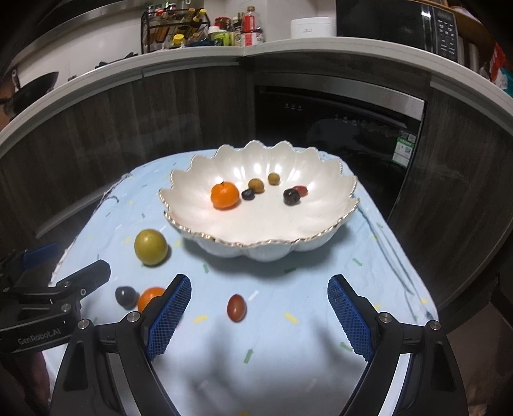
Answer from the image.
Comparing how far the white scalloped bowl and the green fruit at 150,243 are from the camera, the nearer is the green fruit.
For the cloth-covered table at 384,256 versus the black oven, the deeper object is the black oven.
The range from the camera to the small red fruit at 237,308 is 7.2 in.
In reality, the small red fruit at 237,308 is 0.8 in wide.
